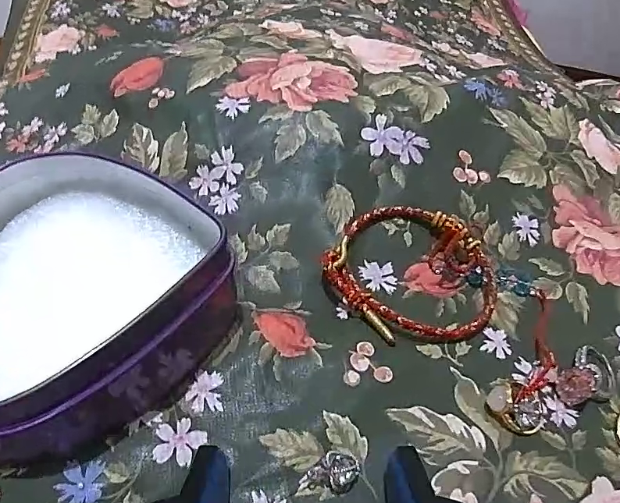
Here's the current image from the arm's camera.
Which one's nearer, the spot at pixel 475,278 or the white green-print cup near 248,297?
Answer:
No white green-print cup in this image
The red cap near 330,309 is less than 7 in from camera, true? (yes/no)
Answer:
Red cap not found
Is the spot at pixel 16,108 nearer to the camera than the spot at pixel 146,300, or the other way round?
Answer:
The spot at pixel 146,300
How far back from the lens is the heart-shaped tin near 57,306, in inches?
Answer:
Approx. 4.7 in
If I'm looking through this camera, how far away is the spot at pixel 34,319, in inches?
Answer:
Approx. 4.5 in
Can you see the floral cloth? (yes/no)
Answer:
Yes
